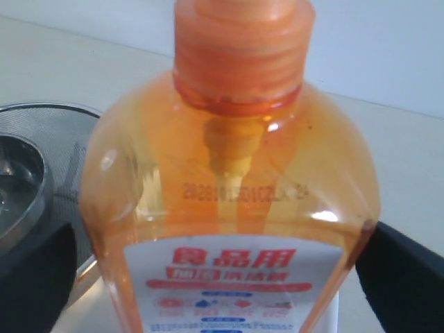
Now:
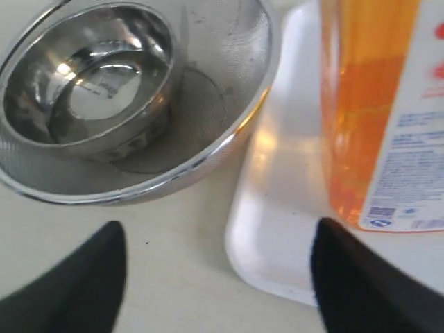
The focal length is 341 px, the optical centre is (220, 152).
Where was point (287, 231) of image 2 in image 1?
out of view
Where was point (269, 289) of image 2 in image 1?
out of view
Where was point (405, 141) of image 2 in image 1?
out of view
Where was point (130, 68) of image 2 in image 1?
out of view
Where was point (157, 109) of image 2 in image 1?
[0, 245]
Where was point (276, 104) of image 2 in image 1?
hidden
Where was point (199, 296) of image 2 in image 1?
out of view
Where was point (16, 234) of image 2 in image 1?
out of view
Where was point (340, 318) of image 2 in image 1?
on the gripper
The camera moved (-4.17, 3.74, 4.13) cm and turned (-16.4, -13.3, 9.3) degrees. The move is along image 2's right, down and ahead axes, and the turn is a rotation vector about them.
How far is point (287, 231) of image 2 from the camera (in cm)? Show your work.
Match in image 1: out of view, so can't triangulate
Depth by eye ≈ 22.5 cm
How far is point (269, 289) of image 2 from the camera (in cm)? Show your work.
Match in image 1: out of view, so can't triangulate
Depth by eye ≈ 20.8 cm
